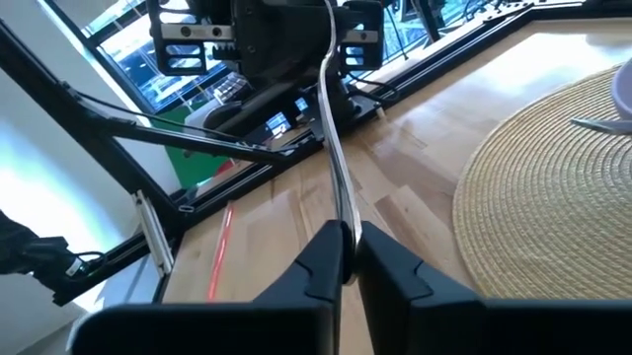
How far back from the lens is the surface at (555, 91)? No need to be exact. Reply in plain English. Its depth is about 14in.
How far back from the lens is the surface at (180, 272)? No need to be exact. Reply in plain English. Its depth is about 19in.
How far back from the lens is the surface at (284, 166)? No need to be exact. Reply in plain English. Its depth is about 23in.
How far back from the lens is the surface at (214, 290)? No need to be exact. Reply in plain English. Its depth is about 16in.
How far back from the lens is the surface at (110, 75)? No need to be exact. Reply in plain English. Its depth is about 112in.
